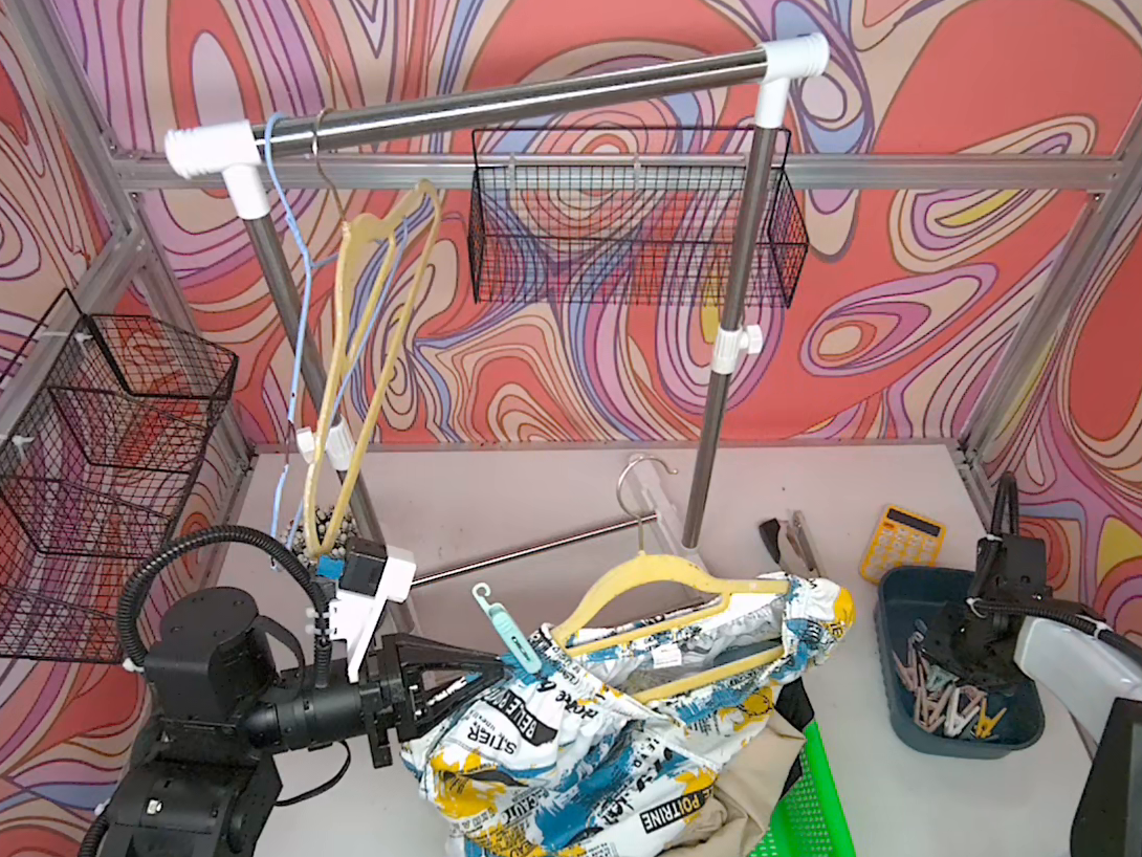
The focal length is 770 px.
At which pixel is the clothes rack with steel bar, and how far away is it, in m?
(244, 152), 0.487 m
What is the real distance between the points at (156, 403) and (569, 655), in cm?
73.8
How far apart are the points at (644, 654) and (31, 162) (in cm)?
80.3
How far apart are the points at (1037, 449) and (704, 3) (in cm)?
75.1
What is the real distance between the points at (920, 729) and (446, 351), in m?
0.808
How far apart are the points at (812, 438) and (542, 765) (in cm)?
83.8
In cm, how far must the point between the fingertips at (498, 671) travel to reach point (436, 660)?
5.2
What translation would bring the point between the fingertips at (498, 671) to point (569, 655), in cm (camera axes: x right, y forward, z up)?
5.3, 2.2, 0.8
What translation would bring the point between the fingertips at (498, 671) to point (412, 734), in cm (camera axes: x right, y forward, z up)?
-5.8, -3.0, -3.9
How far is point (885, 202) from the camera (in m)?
0.974
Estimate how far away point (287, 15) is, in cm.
80.7
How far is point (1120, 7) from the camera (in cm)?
80.1
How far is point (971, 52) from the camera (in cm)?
83.2
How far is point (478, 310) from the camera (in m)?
1.091
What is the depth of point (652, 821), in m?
0.721
